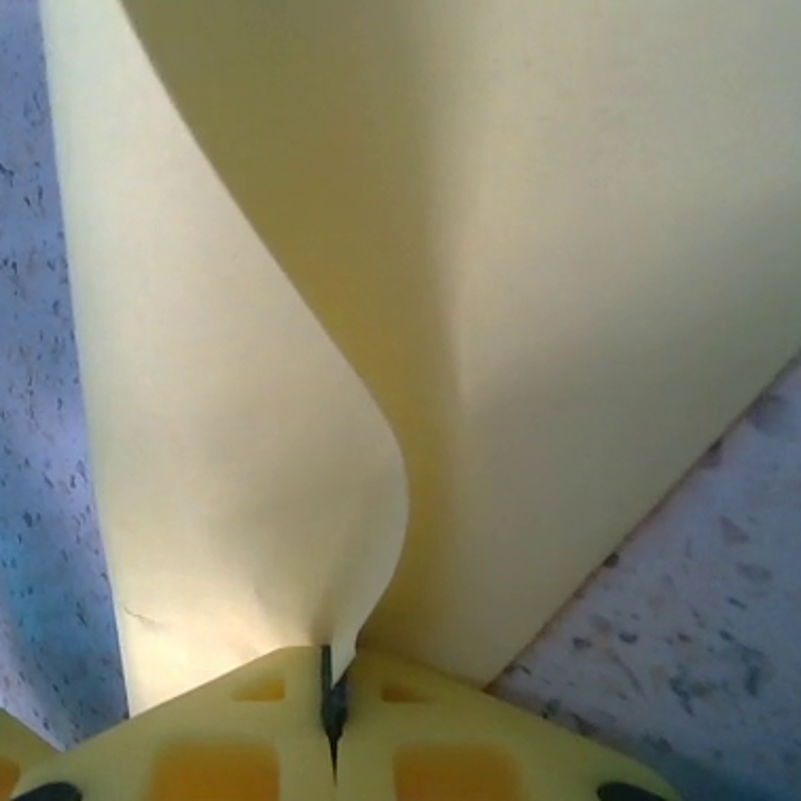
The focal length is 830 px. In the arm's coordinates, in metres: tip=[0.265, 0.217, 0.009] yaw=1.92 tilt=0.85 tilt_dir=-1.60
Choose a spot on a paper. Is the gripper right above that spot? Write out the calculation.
Paper: pixel (492, 251)
Spot straight below the gripper: (361, 681)
Error right in the picture ≈ 0.019 m
Error up in the picture ≈ 0.049 m
Picture right, in the arm's axes = (cos(yaw), sin(yaw)) = (cos(1.92), sin(1.92)) = (-0.342, 0.940)
Picture up, in the arm's axes = (-sin(yaw), cos(yaw)) = (-0.940, -0.342)
Move = error right × picture right + error up × picture up = 0.019 × (-0.342, 0.940) + 0.049 × (-0.940, -0.342) = (-0.053, 0.001) m
New position = tip + move = (0.265, 0.217) + (-0.053, 0.001) = (0.212, 0.218) m
Distance to move = √((-0.053)² + 0.001²) = 0.053 m
Lined up (within 0.02 m)? 0.053 ≥ 0.02, so no
